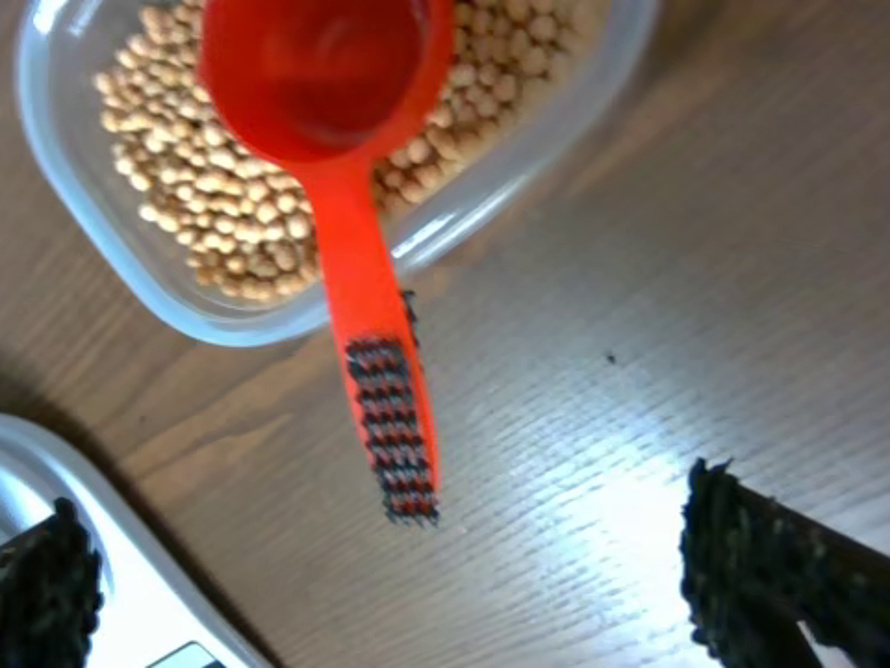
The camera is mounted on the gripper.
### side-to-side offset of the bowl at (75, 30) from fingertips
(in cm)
8.2 centimeters left

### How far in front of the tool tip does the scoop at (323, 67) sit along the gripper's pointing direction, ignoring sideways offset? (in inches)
Around 4.2 inches

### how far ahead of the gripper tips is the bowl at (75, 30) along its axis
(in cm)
Around 11.2 centimeters

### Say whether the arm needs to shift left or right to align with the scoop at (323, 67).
Left

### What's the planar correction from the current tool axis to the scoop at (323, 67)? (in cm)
1.3 centimeters left / 6.8 centimeters up

